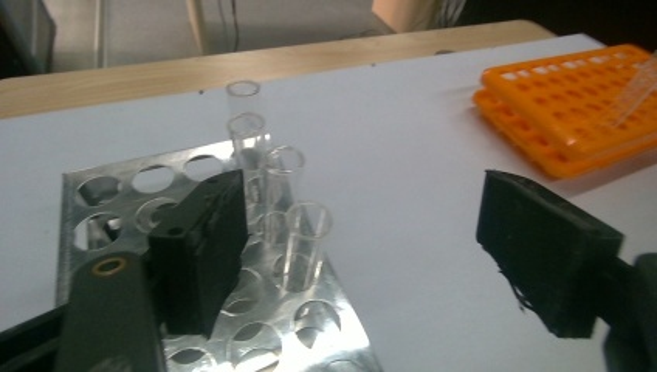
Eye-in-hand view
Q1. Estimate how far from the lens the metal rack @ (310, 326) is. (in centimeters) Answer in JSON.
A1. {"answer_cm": 12.6}

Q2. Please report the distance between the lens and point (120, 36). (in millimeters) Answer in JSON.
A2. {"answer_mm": 1707}

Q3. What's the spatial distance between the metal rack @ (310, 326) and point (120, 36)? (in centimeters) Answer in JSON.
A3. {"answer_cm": 207.2}

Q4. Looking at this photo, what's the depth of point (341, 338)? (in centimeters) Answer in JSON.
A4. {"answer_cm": 12.4}

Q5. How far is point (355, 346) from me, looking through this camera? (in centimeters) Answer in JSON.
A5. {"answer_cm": 12.3}

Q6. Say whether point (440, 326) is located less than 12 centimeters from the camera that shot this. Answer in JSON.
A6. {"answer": false}

